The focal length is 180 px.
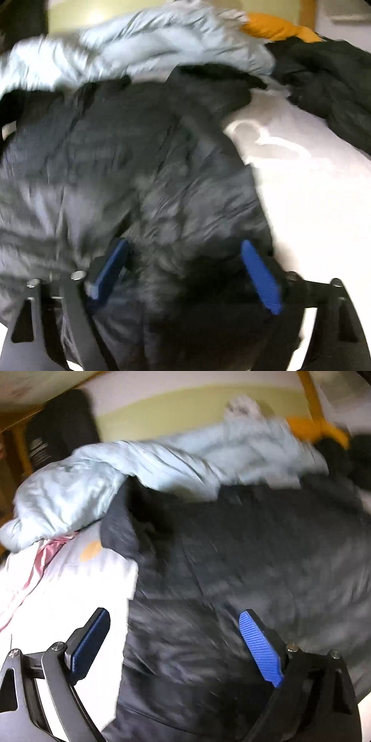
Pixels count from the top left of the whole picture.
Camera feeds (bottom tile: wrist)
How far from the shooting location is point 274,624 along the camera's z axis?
0.139 m

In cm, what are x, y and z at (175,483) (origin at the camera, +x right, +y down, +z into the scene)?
(-2.8, -23.9, 54.0)

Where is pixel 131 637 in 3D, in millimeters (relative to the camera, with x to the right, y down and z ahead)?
(-54, 84, 161)

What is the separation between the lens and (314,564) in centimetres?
17.8

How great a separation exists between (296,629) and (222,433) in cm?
67.5

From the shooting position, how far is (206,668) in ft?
0.404

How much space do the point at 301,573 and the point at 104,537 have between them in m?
0.348

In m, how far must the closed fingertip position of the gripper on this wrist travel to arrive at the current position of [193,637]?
0.045

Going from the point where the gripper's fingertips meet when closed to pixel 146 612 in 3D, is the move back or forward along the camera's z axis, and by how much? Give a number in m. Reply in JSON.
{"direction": "forward", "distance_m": 0.055}

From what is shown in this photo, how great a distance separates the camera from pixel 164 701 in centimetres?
10.1

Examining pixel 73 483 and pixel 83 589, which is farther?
pixel 73 483

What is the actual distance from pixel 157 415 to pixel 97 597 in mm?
965

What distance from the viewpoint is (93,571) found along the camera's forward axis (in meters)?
0.320

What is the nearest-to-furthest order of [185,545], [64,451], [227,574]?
[227,574] < [185,545] < [64,451]

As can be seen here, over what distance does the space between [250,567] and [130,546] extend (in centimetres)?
18.3

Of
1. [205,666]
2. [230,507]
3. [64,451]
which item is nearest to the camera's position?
[205,666]

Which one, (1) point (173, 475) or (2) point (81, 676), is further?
(1) point (173, 475)

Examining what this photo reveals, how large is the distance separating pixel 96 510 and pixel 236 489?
1.624ft

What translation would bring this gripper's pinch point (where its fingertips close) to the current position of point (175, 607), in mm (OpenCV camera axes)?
(0, 15, 53)

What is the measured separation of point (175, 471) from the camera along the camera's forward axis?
518 mm

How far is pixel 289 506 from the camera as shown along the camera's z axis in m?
0.298

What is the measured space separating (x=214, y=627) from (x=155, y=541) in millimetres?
175

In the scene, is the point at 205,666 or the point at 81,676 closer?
the point at 81,676

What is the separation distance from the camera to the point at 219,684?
11.0cm

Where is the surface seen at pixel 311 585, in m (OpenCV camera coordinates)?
(0.141, 0.031, 0.157)

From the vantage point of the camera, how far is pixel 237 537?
252 millimetres

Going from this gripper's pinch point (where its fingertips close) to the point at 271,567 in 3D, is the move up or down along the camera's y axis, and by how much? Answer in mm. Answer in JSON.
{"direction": "up", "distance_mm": 27}
